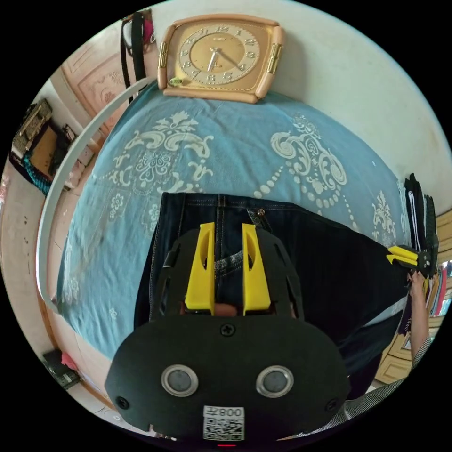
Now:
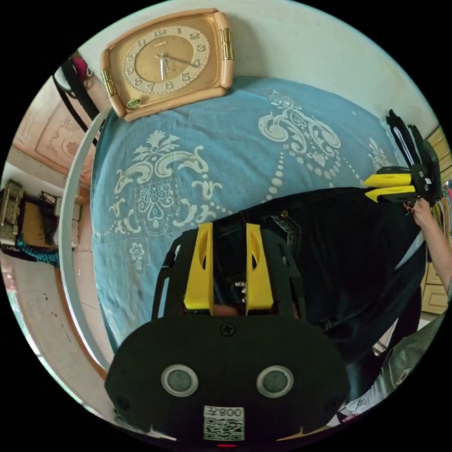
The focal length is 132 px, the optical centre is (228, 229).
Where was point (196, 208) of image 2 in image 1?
[181, 184]
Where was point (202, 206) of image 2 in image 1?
[187, 184]
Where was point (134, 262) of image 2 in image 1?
[111, 209]
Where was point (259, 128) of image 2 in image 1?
[271, 140]
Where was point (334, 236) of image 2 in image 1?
[304, 262]
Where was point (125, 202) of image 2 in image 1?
[128, 158]
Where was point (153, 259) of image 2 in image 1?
[126, 213]
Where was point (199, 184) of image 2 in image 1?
[194, 166]
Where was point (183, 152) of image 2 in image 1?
[195, 136]
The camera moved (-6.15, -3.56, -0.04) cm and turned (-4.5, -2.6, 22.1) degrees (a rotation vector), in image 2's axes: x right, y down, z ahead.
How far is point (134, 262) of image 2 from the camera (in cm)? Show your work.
Same point in image 1: (111, 209)
Lens distortion: too large to triangulate
Estimated depth ~ 27.9 cm
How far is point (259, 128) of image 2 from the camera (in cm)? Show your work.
Same point in image 1: (271, 140)
Lens distortion: too large to triangulate
Estimated depth ~ 30.9 cm
